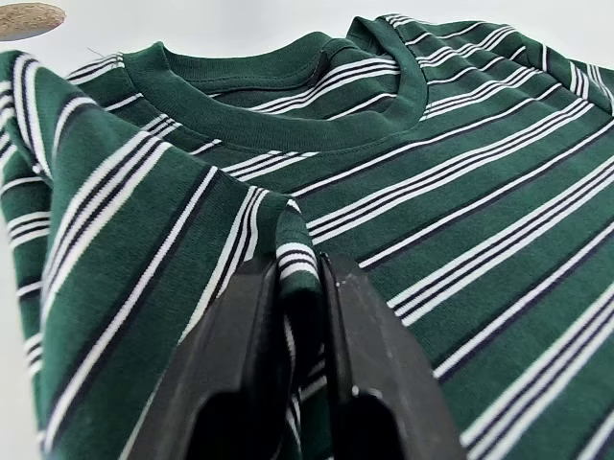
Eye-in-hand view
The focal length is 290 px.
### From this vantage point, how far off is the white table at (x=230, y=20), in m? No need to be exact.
The camera is 0.20 metres from the white table at (x=230, y=20).

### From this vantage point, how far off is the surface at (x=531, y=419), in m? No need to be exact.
The camera is 0.08 metres from the surface at (x=531, y=419).

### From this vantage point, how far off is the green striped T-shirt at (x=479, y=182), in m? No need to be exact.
The camera is 0.13 metres from the green striped T-shirt at (x=479, y=182).

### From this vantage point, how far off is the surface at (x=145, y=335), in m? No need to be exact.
The camera is 0.07 metres from the surface at (x=145, y=335).

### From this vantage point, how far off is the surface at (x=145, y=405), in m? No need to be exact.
The camera is 0.07 metres from the surface at (x=145, y=405).

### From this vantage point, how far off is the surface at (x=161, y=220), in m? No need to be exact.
The camera is 0.09 metres from the surface at (x=161, y=220).

